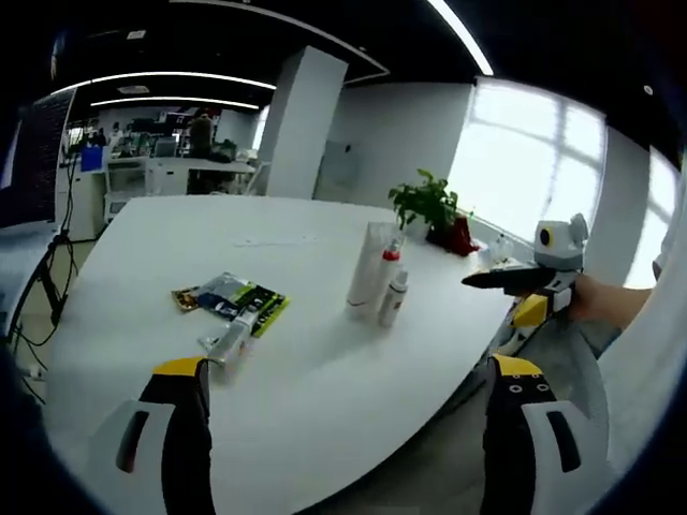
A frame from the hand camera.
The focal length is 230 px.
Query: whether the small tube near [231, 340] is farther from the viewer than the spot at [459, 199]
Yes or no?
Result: No.
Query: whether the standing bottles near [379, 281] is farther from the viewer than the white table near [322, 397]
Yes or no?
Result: Yes.
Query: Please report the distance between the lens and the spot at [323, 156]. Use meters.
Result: 3.72 meters.
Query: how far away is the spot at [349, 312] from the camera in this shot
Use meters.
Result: 0.42 meters.
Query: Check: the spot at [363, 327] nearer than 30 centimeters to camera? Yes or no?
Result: No.
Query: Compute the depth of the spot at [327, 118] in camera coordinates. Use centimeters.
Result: 275 centimeters.
